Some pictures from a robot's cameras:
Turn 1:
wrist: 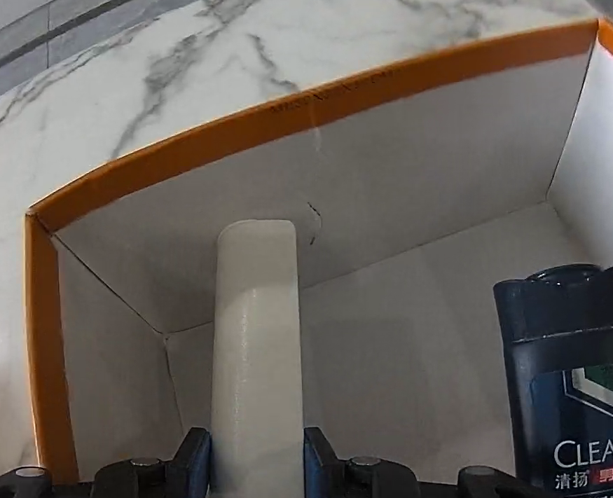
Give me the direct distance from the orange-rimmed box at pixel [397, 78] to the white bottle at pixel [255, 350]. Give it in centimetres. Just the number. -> 9.8
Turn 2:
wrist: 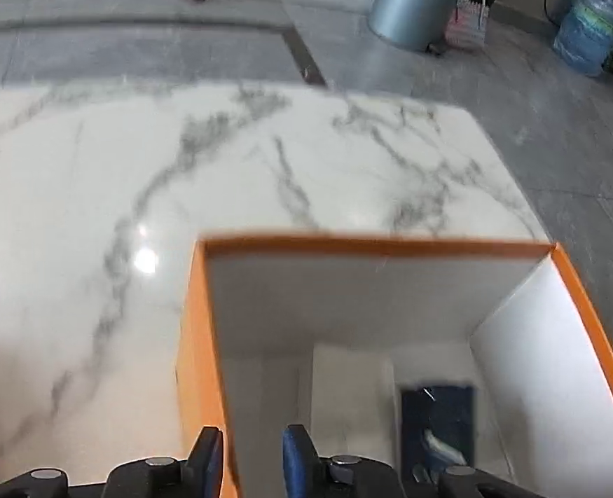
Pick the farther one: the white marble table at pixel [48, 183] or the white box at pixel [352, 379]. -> white marble table
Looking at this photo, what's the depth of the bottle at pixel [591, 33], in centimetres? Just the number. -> 184.3
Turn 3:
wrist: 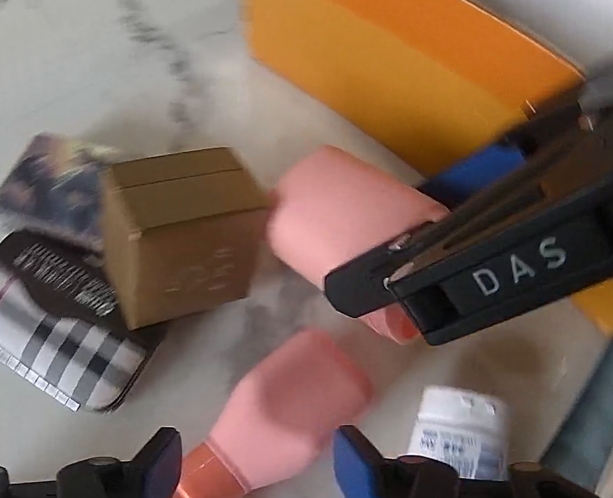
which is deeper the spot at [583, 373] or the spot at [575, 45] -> spot at [575, 45]
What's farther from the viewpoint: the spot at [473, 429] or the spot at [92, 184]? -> spot at [92, 184]
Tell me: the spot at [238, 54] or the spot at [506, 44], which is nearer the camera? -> spot at [506, 44]
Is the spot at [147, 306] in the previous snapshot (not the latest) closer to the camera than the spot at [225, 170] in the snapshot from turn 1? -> no
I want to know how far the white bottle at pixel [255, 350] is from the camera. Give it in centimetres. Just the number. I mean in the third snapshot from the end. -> 14.8
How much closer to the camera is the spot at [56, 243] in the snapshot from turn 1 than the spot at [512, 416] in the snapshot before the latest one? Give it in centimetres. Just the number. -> 14.7
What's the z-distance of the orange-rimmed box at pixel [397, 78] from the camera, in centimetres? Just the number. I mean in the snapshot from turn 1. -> 16.5
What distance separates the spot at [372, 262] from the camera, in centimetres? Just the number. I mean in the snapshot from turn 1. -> 25.4
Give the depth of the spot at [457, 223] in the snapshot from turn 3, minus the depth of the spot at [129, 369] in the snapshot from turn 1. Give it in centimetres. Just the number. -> -6.4
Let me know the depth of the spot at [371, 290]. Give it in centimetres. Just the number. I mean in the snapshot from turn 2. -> 27.5
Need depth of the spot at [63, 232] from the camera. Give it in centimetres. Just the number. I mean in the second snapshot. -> 33.7
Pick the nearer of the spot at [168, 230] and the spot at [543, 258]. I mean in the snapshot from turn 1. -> spot at [168, 230]
